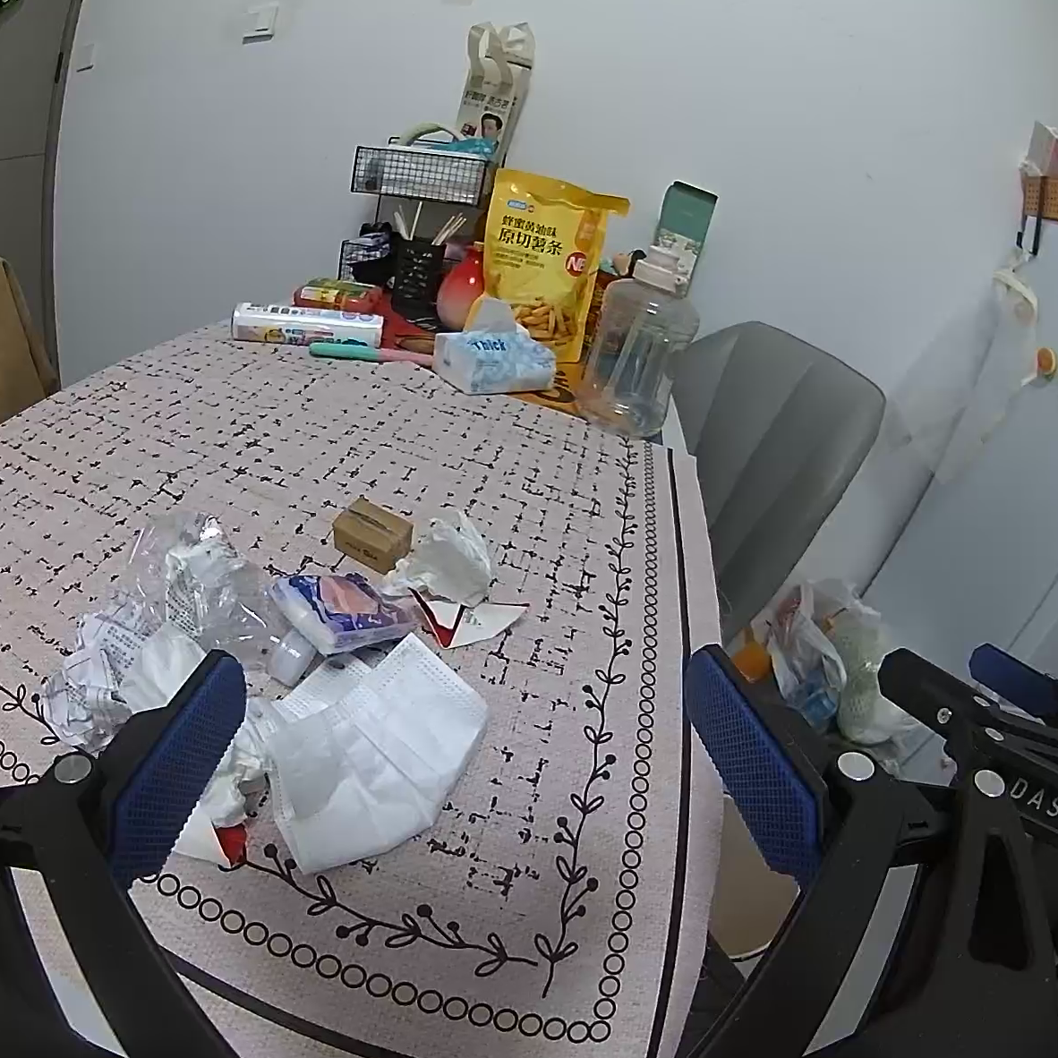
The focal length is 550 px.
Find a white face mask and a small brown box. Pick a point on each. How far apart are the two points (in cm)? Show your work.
White face mask: pixel (365, 772), depth ≈ 22.3 cm
Small brown box: pixel (371, 533), depth ≈ 35.7 cm
Gap in the image plane ≈ 10.1 cm
Depth gap = 35.7 - 22.3 = 13.4 cm
Distance = √(gap in the image plane² + depth gap²) = √(10.1² + 13.4²) = 16.8 cm
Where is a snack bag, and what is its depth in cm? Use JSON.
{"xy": [544, 238], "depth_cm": 73.7}
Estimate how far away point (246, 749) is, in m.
0.209
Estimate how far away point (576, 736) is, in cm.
28.4
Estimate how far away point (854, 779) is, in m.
0.061
